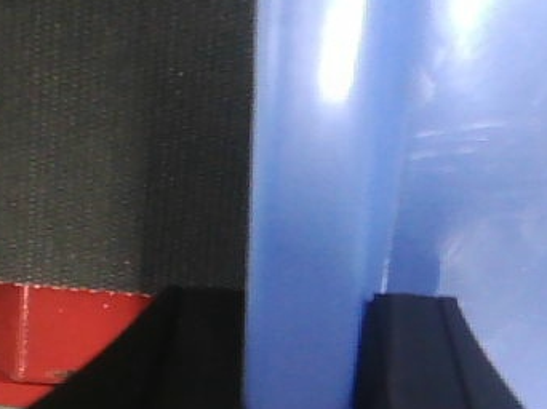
Q: Checking: how far is the surface at (103, 408) from my camera right now in mm? Just the number.
A: 80
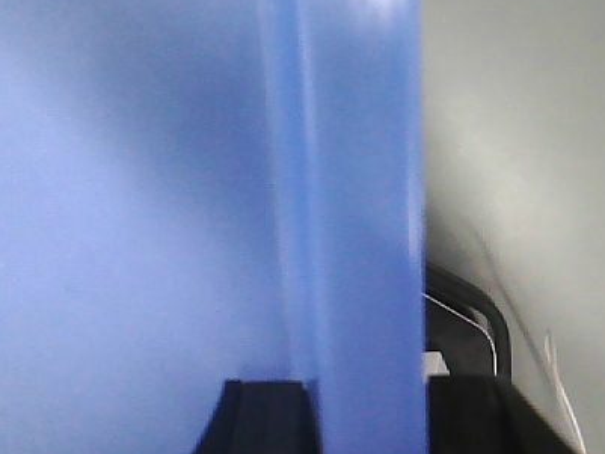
Q: Checking: how far is the surface at (524, 148) from my camera right now in mm? Just the number.
A: 908
